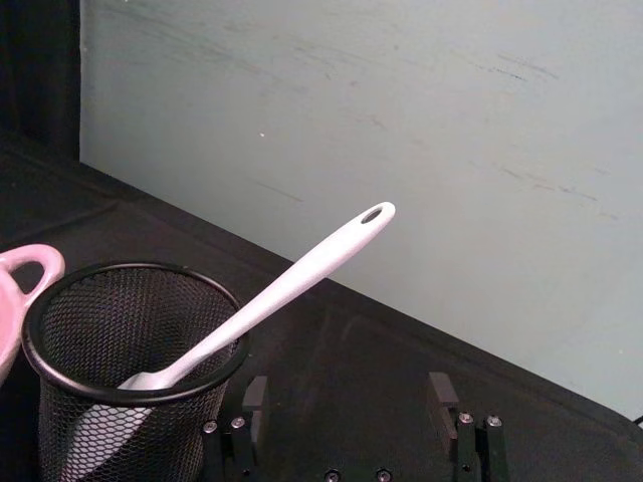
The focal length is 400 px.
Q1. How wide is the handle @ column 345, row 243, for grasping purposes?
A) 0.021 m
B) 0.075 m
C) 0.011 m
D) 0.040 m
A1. C) 0.011 m

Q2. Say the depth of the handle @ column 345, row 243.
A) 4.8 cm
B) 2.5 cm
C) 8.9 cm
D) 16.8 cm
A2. D) 16.8 cm

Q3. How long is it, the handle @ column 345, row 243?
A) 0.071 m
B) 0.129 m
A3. B) 0.129 m

